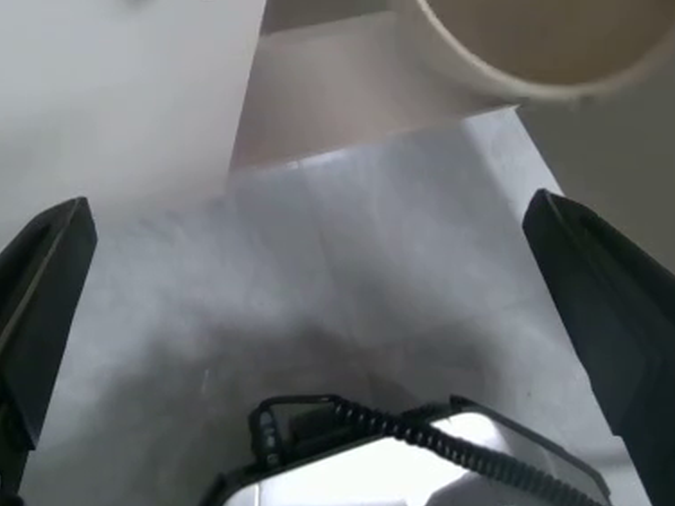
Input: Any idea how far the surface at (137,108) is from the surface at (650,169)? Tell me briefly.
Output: About 49.0 centimeters, straight-line.
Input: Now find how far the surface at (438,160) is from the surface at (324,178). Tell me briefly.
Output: 16.3 centimeters or so.
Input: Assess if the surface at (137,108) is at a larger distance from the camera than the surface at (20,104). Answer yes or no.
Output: Yes
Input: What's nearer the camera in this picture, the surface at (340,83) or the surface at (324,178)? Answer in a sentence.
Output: The surface at (340,83) is nearer.
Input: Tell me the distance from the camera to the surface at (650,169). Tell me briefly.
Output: Close to 59.6 centimeters.
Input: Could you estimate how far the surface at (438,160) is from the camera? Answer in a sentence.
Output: Its depth is about 81.2 centimeters.
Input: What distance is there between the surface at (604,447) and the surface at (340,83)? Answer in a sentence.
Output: It comes to 59.9 centimeters.
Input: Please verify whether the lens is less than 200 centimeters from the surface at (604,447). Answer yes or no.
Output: Yes
